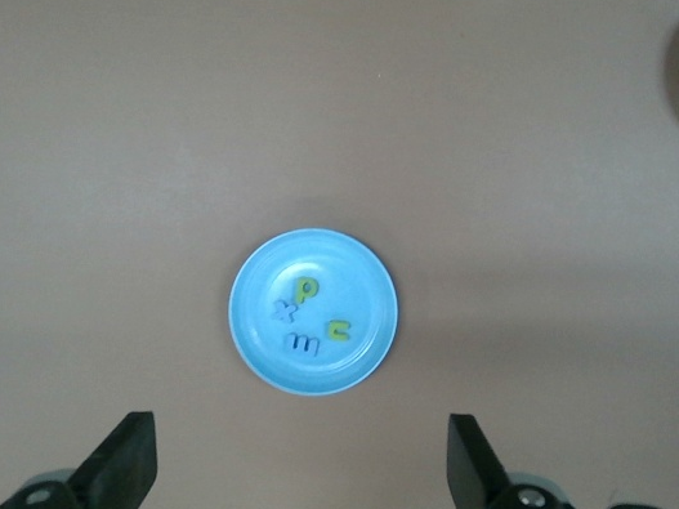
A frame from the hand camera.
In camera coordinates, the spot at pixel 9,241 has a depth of 61 cm.
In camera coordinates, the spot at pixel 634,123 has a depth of 61 cm.
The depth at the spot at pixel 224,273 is 62 cm.
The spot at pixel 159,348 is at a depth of 62 cm.
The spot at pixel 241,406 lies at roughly 62 cm from the camera.
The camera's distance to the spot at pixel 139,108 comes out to 60 cm.
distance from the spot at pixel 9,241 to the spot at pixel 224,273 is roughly 27 cm
